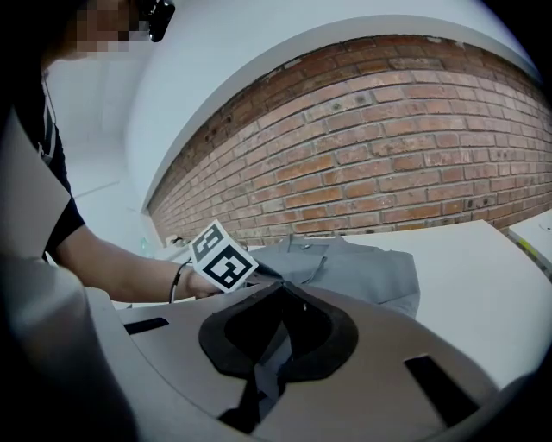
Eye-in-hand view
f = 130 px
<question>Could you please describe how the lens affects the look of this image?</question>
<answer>The image has strong wide-angle distortion, with curved lines and dark corners.</answer>
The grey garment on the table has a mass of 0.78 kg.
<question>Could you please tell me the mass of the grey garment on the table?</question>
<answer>The grey garment has a mass of 0.78 kg.</answer>
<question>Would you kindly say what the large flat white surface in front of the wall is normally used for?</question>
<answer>Placing and working on things</answer>
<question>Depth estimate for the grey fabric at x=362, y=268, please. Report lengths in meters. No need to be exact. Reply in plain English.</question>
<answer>The depth is 0.25 m.</answer>
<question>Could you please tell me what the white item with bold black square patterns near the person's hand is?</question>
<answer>A fiducial marker cube</answer>
